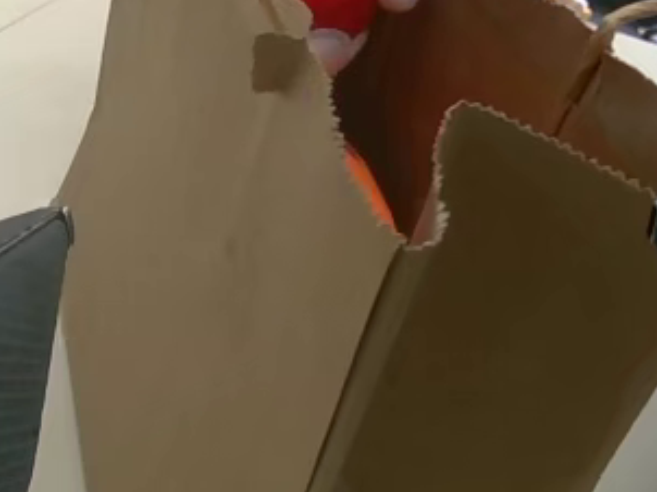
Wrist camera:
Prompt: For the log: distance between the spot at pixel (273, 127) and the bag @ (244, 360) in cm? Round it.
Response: 4

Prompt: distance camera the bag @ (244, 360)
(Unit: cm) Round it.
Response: 15

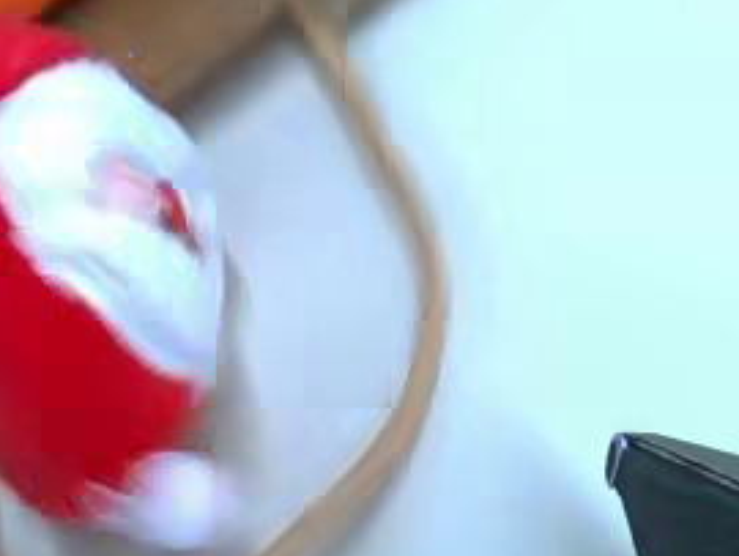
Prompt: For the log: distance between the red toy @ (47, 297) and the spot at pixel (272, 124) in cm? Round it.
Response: 7

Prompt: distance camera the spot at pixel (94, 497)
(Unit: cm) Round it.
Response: 14

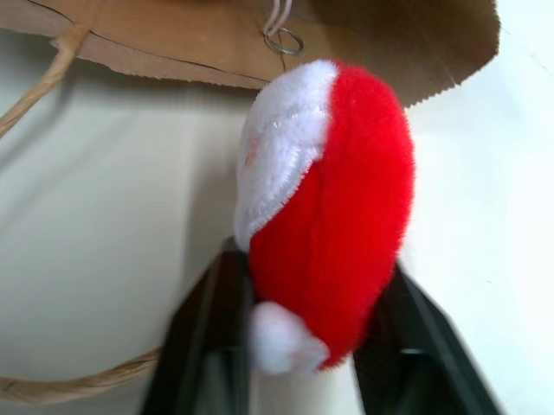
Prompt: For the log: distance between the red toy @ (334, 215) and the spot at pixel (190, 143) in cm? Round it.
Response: 9

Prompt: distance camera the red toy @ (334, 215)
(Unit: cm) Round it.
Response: 6

